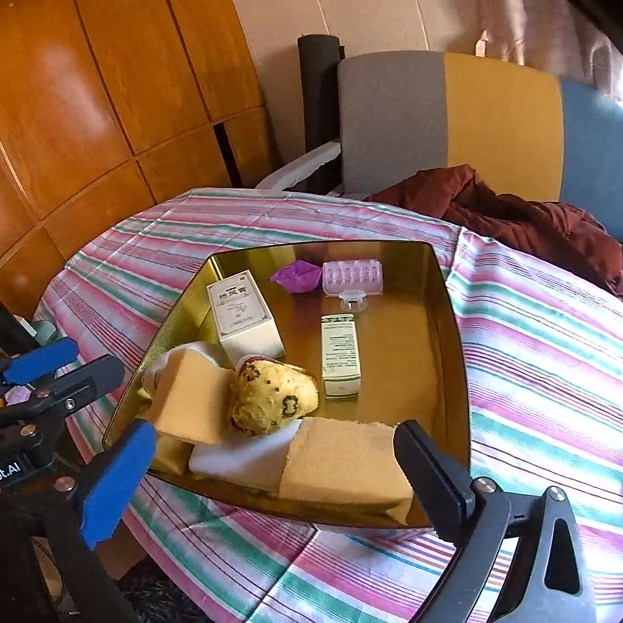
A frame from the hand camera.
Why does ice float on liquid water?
Ice floats because it is less dense than liquid water.
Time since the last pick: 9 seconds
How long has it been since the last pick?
It has been 9 seconds since the last pick.
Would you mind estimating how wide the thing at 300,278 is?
3.7 centimeters
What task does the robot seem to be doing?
It seems to be sorting or picking up assorted small items.
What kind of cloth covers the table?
The table is covered with a striped cloth in pink, green and white.
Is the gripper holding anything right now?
No, the gripper doesn't appear to be holding anything.
